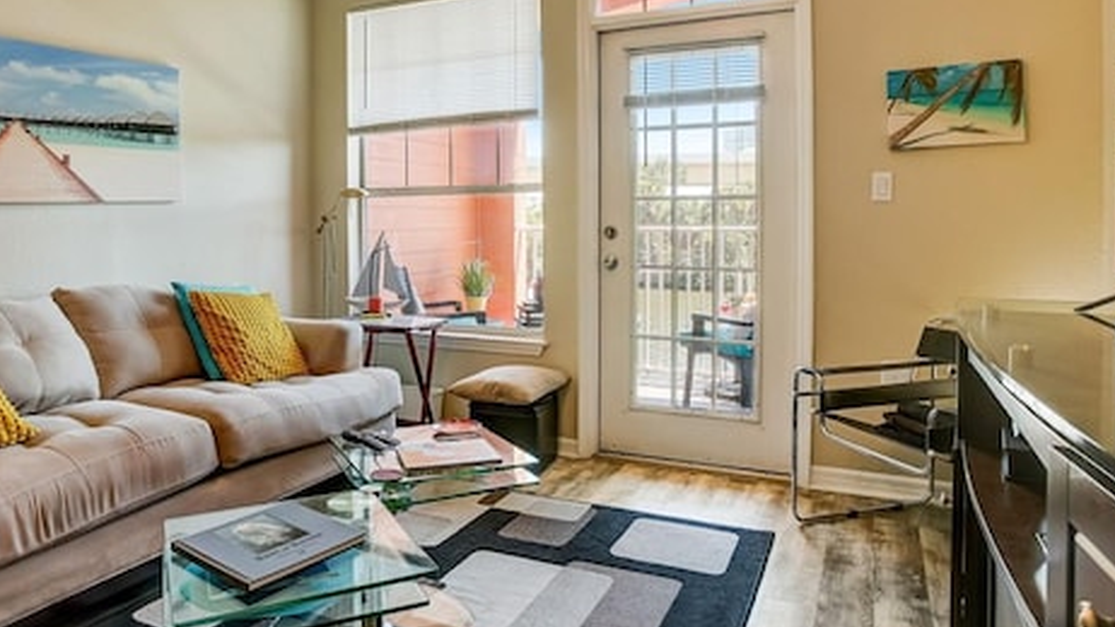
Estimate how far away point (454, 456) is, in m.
2.281
